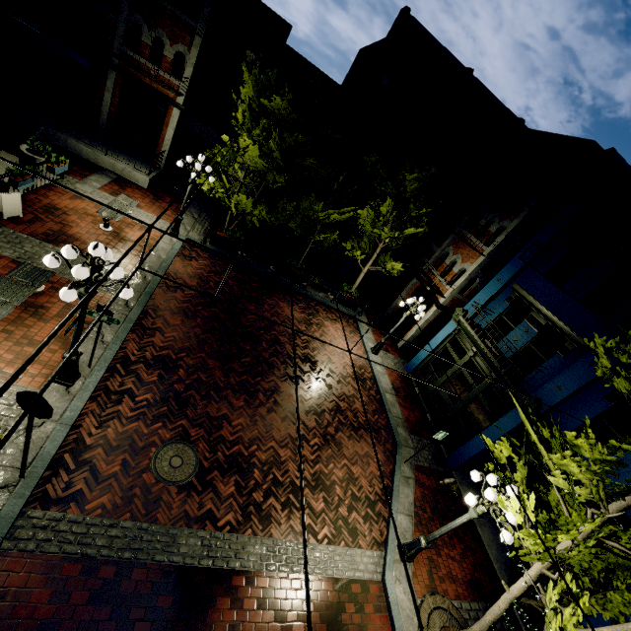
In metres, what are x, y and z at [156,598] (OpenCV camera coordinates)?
(-2.72, 4.84, 5.39)

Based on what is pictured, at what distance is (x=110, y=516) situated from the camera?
5.89 metres

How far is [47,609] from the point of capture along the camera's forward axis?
470cm

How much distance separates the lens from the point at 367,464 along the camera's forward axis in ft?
33.5

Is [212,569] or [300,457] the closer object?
[300,457]

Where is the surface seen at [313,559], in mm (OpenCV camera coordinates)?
(-56, 5565, 7195)

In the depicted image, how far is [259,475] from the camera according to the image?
8016 millimetres

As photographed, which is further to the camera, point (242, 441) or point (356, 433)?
point (356, 433)

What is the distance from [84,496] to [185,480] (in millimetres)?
1843

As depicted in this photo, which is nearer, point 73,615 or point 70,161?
point 73,615

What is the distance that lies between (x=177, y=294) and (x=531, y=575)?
40.1ft

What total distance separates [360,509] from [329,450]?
5.85 feet

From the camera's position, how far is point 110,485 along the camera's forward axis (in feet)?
20.5

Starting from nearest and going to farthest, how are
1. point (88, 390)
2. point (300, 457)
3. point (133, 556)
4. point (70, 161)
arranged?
point (300, 457)
point (133, 556)
point (88, 390)
point (70, 161)

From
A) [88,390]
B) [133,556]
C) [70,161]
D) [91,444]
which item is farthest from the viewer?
[70,161]

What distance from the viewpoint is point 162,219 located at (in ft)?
47.9

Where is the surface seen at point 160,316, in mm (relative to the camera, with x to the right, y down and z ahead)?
(-5037, 48, 10234)

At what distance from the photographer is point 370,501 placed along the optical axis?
30.3 feet

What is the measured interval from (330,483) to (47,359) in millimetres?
7785

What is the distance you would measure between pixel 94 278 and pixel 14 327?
359 centimetres

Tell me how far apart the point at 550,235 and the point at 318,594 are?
13.9 m

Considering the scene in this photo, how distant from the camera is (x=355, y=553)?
7.82 metres

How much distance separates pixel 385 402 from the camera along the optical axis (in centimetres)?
1308
